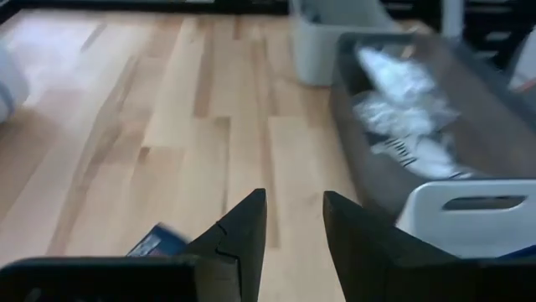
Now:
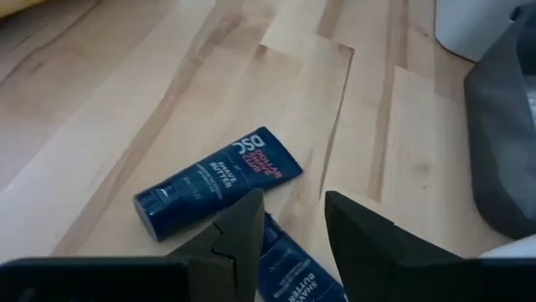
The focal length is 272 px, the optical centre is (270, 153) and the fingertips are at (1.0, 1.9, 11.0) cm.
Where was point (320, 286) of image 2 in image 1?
out of view
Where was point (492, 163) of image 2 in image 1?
[361, 173]
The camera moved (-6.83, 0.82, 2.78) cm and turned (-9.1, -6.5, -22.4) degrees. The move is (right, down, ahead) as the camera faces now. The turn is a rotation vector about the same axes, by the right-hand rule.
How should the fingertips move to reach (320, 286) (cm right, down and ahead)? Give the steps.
In image 1: out of view, so can't triangulate
Depth by eye ≈ 14.4 cm
Right of the camera = (x − centre x) × depth ÷ focal length = (320 − 270) × 14.4 ÷ 272 = 2.6 cm
Down from the camera = (y − centre y) × depth ÷ focal length = (286 − 153) × 14.4 ÷ 272 = 7.0 cm
From the fingertips = (right, down, depth) − fingertips = (2.6, 7.0, 14.4) − (1.0, 1.9, 11.0) = (1.6, 5.1, 3.4) cm
Would the fingertips close on that exact spot? no
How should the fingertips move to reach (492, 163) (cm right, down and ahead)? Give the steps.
In image 1: (361, 173)
Lens distortion: small
Without the rotation = (361, 173) rotated by (9.1, 6.5, 22.4) degrees = (388, 171)
Disparity in x = 388 − 492 = -104 px
Pixels from centre = 388 − 270 = 118 px
Depth = (focal length × move right − pixels from centre × move ahead) ÷ disparity = (272 × (-6.83) − 118 × 2.78) ÷ (-104) = (-1857.76 − 328.04) ÷ (-104) = -2185.8 ÷ (-104) = 21.0 cm
Right of the camera ≈ 17.4 cm
Down from the camera ≈ 0.7 cm
From the fingertips = (right, down, depth) − fingertips = (17.4, 0.7, 21.0) − (1.0, 1.9, 11.0) = (16.4, -1.2, 10.0) cm
Would the fingertips close on that exact spot? no
